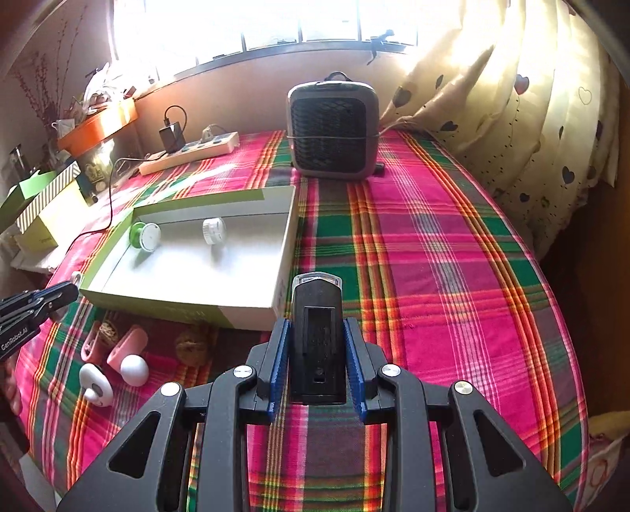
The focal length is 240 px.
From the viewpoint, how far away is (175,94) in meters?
0.464

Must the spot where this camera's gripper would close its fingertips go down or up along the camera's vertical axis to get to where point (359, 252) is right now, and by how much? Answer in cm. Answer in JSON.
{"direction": "up", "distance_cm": 4.8}

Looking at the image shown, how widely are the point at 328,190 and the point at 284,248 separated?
0.145 metres

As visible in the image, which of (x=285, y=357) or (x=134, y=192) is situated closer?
(x=285, y=357)

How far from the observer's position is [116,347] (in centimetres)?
15.0

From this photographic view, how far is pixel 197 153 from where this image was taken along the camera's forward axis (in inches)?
16.94

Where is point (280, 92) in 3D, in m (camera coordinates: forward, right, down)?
(0.478, -0.081, -0.417)

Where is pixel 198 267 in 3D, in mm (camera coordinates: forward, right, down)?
(226, -116, 3)

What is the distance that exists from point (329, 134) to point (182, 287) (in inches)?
9.36

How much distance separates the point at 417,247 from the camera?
8.77 inches

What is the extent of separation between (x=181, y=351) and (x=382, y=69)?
62.5 cm

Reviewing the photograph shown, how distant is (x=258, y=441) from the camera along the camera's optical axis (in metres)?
0.122

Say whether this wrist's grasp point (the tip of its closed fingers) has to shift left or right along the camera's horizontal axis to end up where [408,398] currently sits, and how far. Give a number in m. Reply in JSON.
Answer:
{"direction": "right", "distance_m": 0.029}

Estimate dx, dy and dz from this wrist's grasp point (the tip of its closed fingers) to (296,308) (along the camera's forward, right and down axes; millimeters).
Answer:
(-13, -9, -15)

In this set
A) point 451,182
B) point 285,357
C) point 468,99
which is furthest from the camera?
point 468,99

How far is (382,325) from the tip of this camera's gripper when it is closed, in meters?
0.068

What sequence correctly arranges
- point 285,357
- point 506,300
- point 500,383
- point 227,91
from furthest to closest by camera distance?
point 227,91, point 506,300, point 500,383, point 285,357

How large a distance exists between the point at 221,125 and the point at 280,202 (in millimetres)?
467

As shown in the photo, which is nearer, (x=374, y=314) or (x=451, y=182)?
(x=374, y=314)

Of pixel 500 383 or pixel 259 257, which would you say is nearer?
pixel 500 383

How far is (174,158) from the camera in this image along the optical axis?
17.12 inches

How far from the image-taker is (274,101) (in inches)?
19.48

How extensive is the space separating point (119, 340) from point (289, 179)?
290mm

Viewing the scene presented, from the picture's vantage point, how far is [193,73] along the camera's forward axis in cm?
42.9

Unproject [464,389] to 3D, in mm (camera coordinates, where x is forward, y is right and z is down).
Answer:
(61, 50, 42)

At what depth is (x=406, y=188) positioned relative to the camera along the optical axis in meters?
0.298

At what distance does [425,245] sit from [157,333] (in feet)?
0.882
